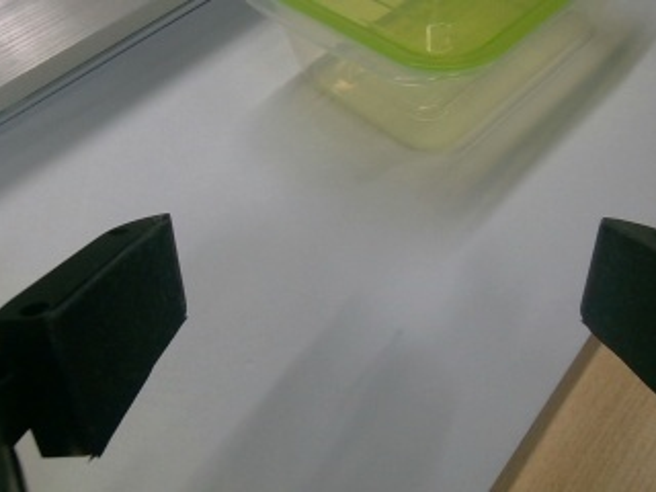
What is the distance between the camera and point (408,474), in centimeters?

Around 11.7 centimeters.

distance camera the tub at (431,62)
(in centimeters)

Around 12.8 centimeters.

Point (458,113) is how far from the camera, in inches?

Around 7.4 inches.

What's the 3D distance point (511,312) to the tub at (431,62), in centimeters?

Around 8.0 centimeters.

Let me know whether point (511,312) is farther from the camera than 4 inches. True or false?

True.

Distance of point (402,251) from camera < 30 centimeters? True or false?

True.

